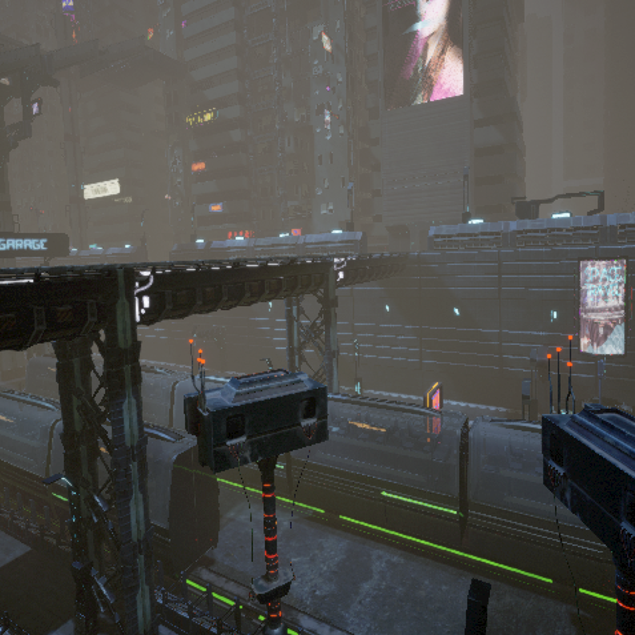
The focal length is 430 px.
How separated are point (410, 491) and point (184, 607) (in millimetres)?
9601

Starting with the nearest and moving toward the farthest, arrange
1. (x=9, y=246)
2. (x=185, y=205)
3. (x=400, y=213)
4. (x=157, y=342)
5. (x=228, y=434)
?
(x=228, y=434), (x=9, y=246), (x=400, y=213), (x=157, y=342), (x=185, y=205)

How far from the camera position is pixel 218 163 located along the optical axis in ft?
180

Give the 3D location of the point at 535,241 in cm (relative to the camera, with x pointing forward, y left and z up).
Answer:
(3107, -1578, 562)

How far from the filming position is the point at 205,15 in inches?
2080

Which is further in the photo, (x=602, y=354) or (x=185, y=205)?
(x=185, y=205)

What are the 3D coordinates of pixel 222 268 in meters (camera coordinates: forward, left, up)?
(15.63, 3.54, 1.88)

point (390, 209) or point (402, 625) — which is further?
point (390, 209)

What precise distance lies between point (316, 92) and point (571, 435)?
172ft

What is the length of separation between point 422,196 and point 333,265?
24.5 metres

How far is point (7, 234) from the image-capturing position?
109 ft

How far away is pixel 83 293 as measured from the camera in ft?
35.8

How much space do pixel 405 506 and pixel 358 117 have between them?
50704mm

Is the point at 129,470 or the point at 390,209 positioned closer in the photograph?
the point at 129,470

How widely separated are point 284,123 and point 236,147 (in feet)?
22.7

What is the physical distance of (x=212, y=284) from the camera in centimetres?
1602

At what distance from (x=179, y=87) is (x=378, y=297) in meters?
45.6

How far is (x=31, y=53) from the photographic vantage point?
3982 cm

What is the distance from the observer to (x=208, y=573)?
1779 centimetres

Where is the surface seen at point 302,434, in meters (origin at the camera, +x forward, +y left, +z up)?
(9.31, 0.33, -2.46)

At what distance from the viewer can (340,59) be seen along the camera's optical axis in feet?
157

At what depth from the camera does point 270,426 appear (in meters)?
8.85

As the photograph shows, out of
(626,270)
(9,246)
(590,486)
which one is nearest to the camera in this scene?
(590,486)
